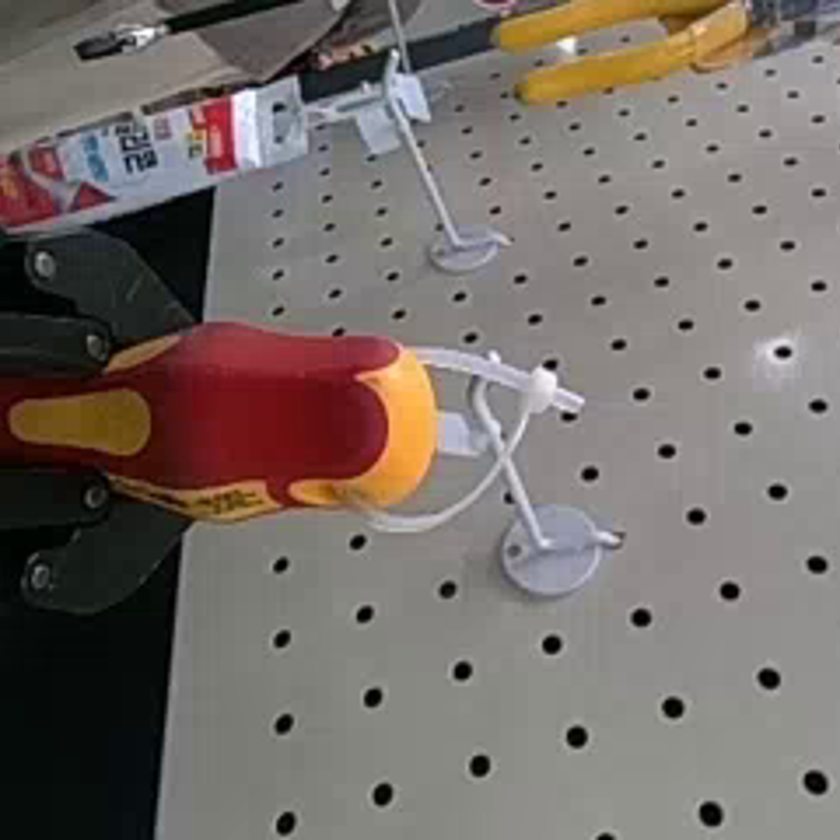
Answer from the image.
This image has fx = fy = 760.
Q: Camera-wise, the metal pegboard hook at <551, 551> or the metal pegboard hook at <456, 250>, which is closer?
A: The metal pegboard hook at <551, 551>
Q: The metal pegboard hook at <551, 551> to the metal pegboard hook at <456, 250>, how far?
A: About 18.3cm
